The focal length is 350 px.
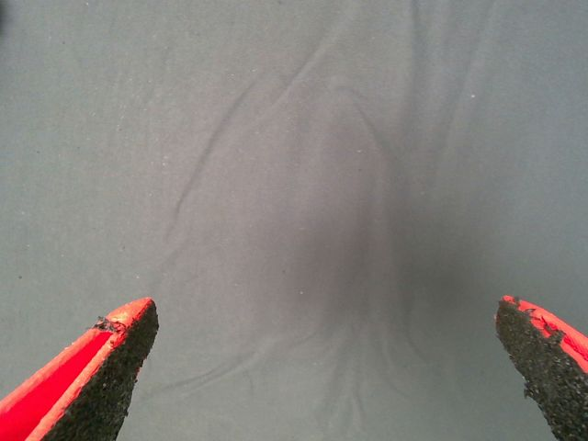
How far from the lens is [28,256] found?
0.245 m

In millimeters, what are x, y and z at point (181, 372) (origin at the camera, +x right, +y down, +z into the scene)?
(-93, 123, 275)

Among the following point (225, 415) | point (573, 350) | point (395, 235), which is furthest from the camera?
point (225, 415)

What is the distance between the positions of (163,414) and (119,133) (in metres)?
0.223

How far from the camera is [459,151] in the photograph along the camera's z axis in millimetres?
236

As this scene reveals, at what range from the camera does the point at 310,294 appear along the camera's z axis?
0.260 m

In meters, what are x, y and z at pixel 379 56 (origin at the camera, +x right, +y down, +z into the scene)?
(0.051, -0.100, 0.221)

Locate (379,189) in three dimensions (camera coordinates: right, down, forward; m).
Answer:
(0.055, -0.018, 0.241)

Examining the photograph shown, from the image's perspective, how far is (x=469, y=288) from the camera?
0.260 meters

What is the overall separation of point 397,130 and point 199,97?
13.0cm

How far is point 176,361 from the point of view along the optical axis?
272 millimetres

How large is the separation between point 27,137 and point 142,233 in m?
0.094

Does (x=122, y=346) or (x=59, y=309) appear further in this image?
(x=59, y=309)

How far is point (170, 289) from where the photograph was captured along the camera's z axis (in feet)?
0.840

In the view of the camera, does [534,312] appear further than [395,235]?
No

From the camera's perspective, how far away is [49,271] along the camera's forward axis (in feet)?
0.815

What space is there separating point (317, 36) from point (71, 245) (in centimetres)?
21.8

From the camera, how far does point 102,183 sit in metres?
0.234

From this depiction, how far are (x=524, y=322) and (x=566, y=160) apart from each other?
209 mm

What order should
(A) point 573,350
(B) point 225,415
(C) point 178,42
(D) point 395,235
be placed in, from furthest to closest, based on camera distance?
(B) point 225,415, (D) point 395,235, (C) point 178,42, (A) point 573,350

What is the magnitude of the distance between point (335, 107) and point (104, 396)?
0.656 feet

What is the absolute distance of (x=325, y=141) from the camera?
0.233 meters
